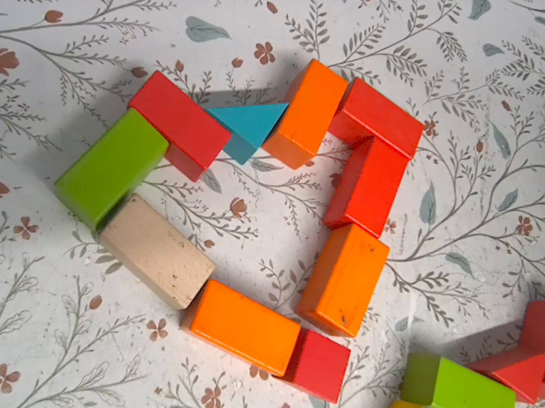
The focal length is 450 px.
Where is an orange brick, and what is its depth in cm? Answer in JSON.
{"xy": [338, 293], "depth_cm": 26.5}
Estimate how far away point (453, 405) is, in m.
0.271
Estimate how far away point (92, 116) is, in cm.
27.6
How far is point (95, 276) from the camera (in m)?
0.257
